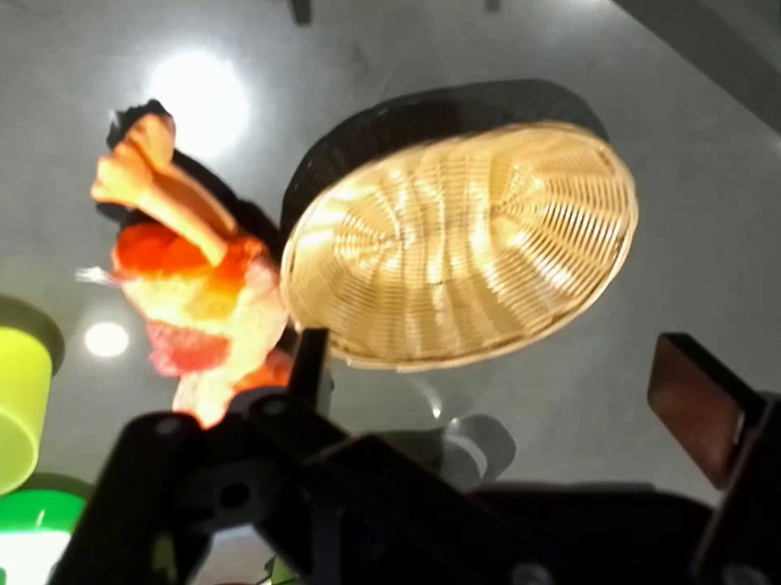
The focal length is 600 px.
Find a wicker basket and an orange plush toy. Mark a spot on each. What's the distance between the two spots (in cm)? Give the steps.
Wicker basket: at (458, 248), depth: about 41.6 cm
Orange plush toy: at (196, 271), depth: about 31.7 cm
Difference in the image plane: about 15.2 cm
Depth difference = 41.6 - 31.7 = 9.9 cm
Distance = sqrt(difference in the image plane^2 + depth difference^2) = sqrt(15.2^2 + 9.9^2) = 18.1 cm
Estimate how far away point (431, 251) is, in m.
0.414
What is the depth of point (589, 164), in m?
0.353
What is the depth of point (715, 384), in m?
0.131
